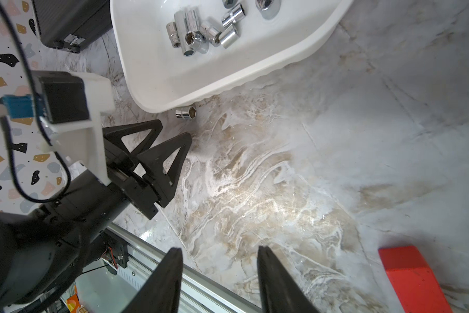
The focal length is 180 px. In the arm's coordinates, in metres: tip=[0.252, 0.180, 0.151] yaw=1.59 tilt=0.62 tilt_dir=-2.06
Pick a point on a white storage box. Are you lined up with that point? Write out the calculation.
White storage box: pixel (163, 81)
Spot straight below the gripper: (283, 183)
Error right in the picture ~ -0.183 m
Error up in the picture ~ 0.124 m
Picture right, in the arm's axes = (cos(yaw), sin(yaw)) = (cos(1.59), sin(1.59)) = (-0.019, 1.000)
Picture up, in the arm's axes = (-sin(yaw), cos(yaw)) = (-1.000, -0.019)
Move = error right * picture right + error up * picture up = -0.183 * (-0.019, 1.000) + 0.124 * (-1.000, -0.019) = (-0.121, -0.185) m
New position = tip + move = (0.252, 0.180) + (-0.121, -0.185) = (0.131, -0.005) m
Length of the move = sqrt((-0.121)**2 + (-0.185)**2) = 0.221 m
Lined up (within 0.02 m)? 0.221 >= 0.02, so no
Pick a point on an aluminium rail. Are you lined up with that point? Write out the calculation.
Aluminium rail: pixel (146, 249)
Spot straight below the gripper: (283, 183)
Error right in the picture ~ -0.278 m
Error up in the picture ~ -0.191 m
Picture right, in the arm's axes = (cos(yaw), sin(yaw)) = (cos(1.59), sin(1.59)) = (-0.019, 1.000)
Picture up, in the arm's axes = (-sin(yaw), cos(yaw)) = (-1.000, -0.019)
Move = error right * picture right + error up * picture up = -0.278 * (-0.019, 1.000) + (-0.191) * (-1.000, -0.019) = (0.196, -0.274) m
New position = tip + move = (0.252, 0.180) + (0.196, -0.274) = (0.448, -0.094) m
Length of the move = sqrt(0.196**2 + (-0.274)**2) = 0.337 m
Lined up (within 0.02 m)? 0.337 >= 0.02, so no
